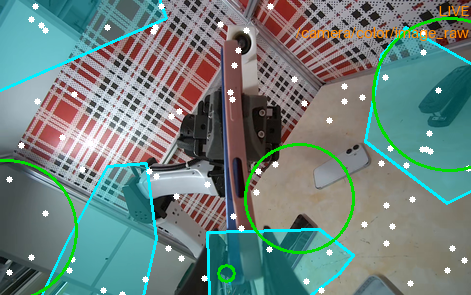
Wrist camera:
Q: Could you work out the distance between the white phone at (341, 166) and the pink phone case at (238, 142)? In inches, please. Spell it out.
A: seventeen inches
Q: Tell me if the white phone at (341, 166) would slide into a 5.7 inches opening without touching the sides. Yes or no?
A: yes
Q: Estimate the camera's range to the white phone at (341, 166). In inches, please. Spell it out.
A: seventeen inches
